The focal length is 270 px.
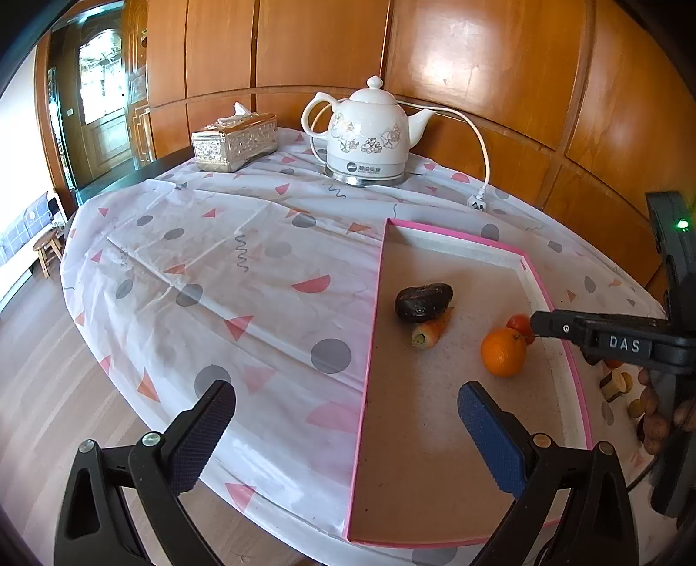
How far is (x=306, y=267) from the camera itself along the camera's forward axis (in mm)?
270

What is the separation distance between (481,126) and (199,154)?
22.96 inches

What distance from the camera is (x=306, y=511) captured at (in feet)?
0.43

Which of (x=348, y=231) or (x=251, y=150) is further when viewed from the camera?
(x=251, y=150)

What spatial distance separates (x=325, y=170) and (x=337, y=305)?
1.112 ft

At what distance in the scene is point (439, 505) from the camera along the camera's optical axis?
126 mm

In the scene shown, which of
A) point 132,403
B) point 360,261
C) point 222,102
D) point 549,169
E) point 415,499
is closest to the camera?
point 415,499

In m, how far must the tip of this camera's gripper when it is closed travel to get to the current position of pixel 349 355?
0.07

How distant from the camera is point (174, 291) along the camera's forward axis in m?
0.23

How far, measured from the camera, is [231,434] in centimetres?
15.4

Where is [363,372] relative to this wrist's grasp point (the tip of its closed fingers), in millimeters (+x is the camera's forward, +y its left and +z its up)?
(63, -13, -16)

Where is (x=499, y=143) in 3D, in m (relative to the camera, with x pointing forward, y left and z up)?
(0.389, -0.299, 0.310)

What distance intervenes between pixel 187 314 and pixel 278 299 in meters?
0.09

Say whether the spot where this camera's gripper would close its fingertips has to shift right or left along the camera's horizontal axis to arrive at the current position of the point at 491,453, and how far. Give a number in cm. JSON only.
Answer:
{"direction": "right", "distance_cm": 5.1}

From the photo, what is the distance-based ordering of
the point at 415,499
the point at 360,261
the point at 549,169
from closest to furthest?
the point at 415,499 → the point at 360,261 → the point at 549,169

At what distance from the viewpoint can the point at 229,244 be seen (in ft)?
0.95

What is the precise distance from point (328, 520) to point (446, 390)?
0.13 meters

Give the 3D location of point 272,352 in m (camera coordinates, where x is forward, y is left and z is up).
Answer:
(0.198, 0.056, -0.038)

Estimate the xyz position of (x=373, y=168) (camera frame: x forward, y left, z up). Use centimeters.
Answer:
(40.4, -4.6, 22.4)

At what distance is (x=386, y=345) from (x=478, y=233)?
246 millimetres

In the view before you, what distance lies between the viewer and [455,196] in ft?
1.43

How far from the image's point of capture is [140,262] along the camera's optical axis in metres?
0.26

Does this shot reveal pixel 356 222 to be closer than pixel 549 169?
Yes

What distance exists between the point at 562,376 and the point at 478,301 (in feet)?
0.39

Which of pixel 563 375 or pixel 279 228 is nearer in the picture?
pixel 563 375

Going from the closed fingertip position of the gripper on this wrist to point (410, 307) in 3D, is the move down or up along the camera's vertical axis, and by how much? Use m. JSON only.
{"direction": "up", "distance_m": 0.032}

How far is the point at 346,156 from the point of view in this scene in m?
0.40
